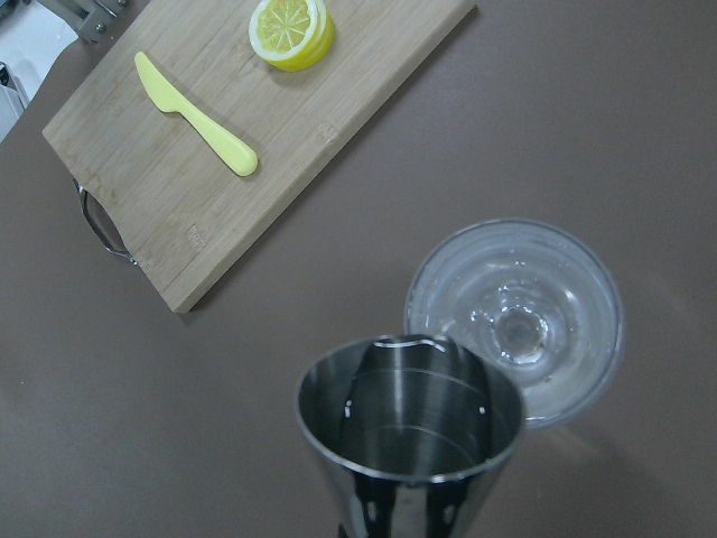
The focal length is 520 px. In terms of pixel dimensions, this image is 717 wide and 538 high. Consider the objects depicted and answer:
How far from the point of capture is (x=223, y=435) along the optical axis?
39.9 centimetres

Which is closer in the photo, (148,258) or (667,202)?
(667,202)

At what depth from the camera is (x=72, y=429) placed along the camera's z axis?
0.448 metres

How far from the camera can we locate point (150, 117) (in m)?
0.446

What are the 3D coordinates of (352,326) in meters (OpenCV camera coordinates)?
(-0.005, 0.040, 0.378)

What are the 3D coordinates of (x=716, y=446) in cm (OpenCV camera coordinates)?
(20.4, 10.0, 29.5)

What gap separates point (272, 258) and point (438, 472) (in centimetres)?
26.1

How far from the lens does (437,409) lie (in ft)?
0.584

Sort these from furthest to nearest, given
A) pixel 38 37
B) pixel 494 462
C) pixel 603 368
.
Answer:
1. pixel 38 37
2. pixel 603 368
3. pixel 494 462

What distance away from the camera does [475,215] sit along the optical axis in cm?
36.0

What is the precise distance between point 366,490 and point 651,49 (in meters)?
0.341

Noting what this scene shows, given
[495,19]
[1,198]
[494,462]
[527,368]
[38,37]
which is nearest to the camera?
[494,462]

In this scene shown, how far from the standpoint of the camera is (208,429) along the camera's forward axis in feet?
1.326

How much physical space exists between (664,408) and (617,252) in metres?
0.097

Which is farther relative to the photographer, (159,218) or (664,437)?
(159,218)

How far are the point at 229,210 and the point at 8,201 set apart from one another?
0.269 meters

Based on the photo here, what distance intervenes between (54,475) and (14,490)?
0.049m

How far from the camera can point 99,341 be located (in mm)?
452

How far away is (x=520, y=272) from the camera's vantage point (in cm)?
18.6

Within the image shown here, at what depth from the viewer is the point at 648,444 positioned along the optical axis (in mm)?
306

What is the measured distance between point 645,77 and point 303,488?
1.187 feet

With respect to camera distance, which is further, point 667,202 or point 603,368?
point 667,202

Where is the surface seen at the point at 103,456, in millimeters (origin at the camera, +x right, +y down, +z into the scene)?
(-213, 154, 433)
